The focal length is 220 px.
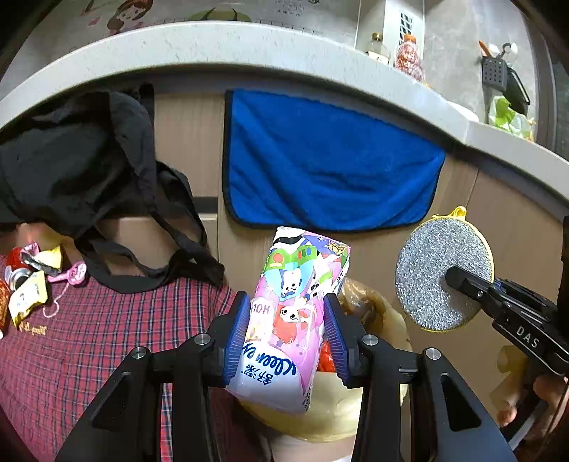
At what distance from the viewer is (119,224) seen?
0.237 metres

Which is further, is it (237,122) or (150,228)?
(150,228)

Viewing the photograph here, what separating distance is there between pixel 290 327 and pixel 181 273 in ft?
0.782

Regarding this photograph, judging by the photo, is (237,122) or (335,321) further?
(237,122)

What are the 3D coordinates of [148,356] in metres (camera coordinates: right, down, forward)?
(-0.052, 0.045, 0.063)

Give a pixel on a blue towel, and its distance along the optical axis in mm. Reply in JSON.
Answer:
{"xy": [326, 171], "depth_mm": 261}

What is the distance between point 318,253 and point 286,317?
0.044 meters

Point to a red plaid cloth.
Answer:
[89,342]

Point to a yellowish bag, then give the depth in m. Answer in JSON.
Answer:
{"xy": [373, 319], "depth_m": 0.302}

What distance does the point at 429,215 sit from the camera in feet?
1.201

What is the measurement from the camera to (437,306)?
0.157 meters

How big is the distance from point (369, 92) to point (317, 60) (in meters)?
0.074

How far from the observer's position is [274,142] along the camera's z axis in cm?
22.8

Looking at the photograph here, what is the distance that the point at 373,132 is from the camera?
0.811 ft

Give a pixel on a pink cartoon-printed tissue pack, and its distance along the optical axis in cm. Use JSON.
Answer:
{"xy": [295, 305], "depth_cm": 11.0}

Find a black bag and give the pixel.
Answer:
(89,160)

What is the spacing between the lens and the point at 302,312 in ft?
0.352

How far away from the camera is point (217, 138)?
0.219 m

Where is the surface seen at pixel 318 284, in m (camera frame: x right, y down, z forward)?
(0.018, 0.025, 0.120)

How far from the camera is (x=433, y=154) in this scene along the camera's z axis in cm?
28.5

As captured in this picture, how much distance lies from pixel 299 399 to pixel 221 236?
0.768 feet

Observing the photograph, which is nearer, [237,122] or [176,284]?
[237,122]
